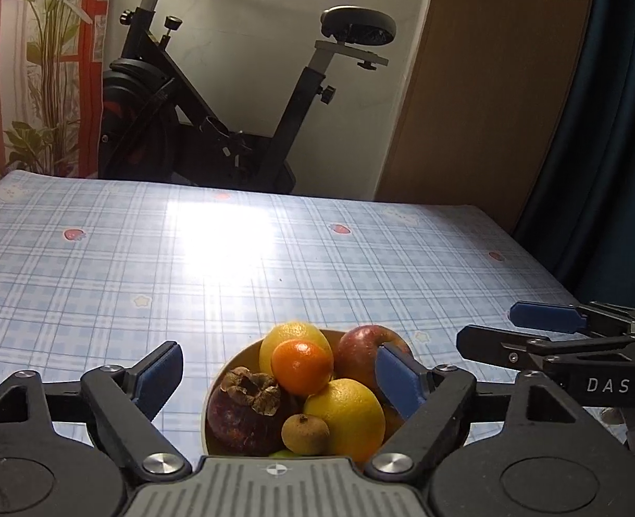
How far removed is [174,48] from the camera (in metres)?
1.214

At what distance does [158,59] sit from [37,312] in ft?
3.250

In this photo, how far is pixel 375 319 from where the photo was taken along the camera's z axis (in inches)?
15.96

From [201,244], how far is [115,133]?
94.2 centimetres

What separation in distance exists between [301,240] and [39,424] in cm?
44.1

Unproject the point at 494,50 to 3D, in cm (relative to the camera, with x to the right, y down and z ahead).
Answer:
(33.8, -37.9, 59.4)

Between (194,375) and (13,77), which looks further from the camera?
(13,77)

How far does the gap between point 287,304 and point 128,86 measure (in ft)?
3.362

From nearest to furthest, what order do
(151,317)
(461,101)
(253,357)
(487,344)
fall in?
(487,344), (253,357), (151,317), (461,101)

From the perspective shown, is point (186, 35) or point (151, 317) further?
point (186, 35)

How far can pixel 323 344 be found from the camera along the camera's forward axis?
0.281 metres

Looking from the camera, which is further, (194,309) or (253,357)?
(194,309)

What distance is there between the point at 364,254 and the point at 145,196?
31.0 cm

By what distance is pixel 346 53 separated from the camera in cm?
92.2

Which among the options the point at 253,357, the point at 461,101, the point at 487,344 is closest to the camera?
the point at 487,344

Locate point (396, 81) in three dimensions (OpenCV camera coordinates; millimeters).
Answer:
(280, -599, 1213)

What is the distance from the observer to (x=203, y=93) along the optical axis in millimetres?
1302

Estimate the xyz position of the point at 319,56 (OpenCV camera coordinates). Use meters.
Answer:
(0.015, -0.536, 0.938)

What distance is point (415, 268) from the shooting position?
0.504m

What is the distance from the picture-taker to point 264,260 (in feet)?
1.452

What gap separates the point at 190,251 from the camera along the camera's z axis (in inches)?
16.59

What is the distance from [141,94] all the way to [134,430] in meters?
1.219

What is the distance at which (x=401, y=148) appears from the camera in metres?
0.732
